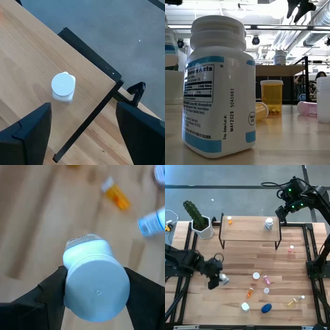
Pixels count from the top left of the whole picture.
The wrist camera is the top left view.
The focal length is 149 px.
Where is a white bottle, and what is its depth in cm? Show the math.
Pixel: (63, 87)
Opposite edges: (60, 101), (66, 71)
Span in pixels = √((66 - 60)² + (101 - 71)²) = 31 px
True span ≈ 5.2 cm
Depth = focal length × true span / span in pixels = 149 × 5.2 / 31 = 25.0 cm
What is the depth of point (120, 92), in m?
0.465
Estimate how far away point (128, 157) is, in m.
0.433
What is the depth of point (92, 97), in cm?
32.1
